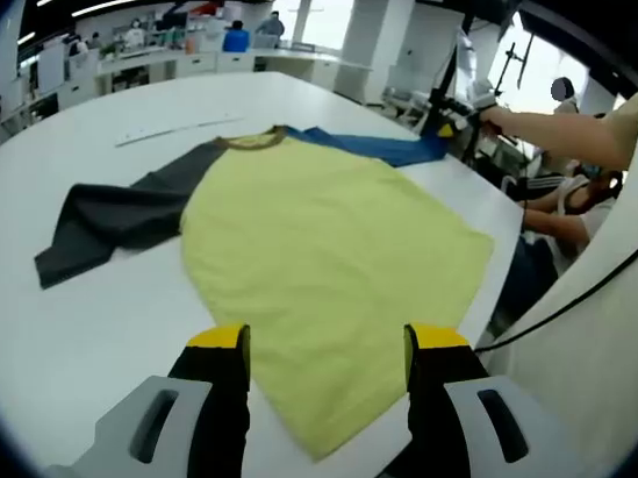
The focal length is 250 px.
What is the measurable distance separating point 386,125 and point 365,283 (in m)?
0.557

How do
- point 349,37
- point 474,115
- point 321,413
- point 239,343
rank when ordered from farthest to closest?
1. point 349,37
2. point 474,115
3. point 321,413
4. point 239,343

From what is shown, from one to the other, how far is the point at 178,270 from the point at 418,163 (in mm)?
478

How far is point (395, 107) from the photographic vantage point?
2.891 m

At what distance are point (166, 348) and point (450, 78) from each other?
984 mm

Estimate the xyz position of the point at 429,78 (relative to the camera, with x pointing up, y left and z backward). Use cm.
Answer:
(280.0, -193.8, -335.6)

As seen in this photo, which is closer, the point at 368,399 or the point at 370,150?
the point at 368,399

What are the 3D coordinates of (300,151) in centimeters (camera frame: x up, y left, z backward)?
(14.4, 3.1, -39.1)

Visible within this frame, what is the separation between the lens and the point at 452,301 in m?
0.232

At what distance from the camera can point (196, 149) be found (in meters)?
0.334

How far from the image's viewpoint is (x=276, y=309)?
0.194 meters

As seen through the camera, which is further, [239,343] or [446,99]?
[446,99]

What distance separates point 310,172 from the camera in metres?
0.350

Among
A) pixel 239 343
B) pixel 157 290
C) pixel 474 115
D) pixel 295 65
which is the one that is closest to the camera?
pixel 239 343

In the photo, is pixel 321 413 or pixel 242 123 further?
pixel 242 123

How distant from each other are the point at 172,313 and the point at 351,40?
448.8 centimetres

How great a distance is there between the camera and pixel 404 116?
241.6 cm

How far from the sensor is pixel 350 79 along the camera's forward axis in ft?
10.777

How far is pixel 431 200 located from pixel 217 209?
315 millimetres

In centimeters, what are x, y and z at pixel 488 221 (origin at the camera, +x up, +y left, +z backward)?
(2.7, -30.8, -37.3)

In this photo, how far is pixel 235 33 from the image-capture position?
165.6 cm

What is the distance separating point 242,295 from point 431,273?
0.199m

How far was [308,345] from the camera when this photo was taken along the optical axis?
17.8 cm
